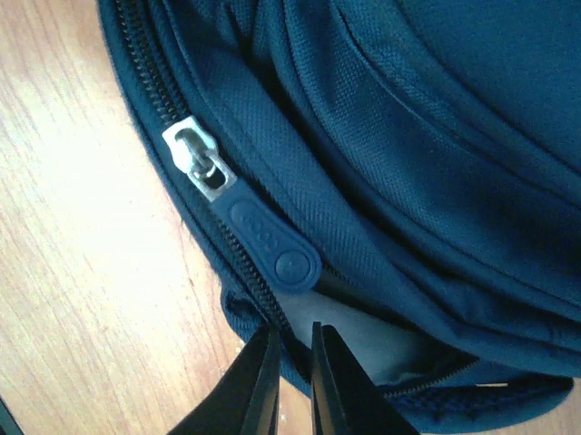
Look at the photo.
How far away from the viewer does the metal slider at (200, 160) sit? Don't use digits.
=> Eight centimetres
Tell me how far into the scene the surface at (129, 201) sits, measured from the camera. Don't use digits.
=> Seventeen centimetres
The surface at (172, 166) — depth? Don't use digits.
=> Nine centimetres
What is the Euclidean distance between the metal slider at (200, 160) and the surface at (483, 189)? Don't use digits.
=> Eight centimetres
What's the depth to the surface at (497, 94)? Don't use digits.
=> Ten centimetres
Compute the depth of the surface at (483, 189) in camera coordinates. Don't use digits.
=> Ten centimetres
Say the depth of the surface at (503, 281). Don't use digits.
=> Eleven centimetres
